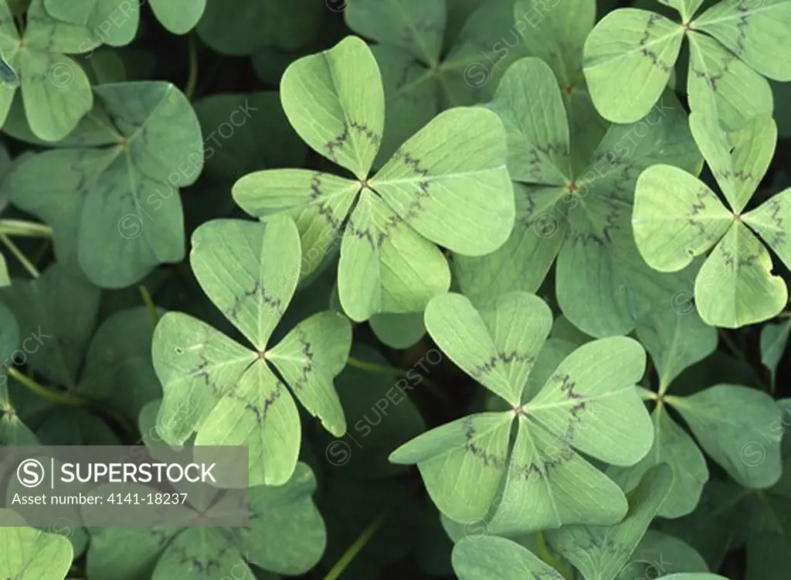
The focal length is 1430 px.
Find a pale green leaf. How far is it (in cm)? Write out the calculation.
Location: (453, 182)
Edge pixels: (439, 115), (469, 254)
Apparent size = sqrt((469 - 439)^2 + (254 - 115)^2) = 142 px
Physical size: about 2.9 cm
Depth = focal length * physical size / apparent size = 1430 * 2.9 / 142 = 29.2 cm
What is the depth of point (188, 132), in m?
0.322
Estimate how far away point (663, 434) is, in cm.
32.1
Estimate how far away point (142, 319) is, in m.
0.346
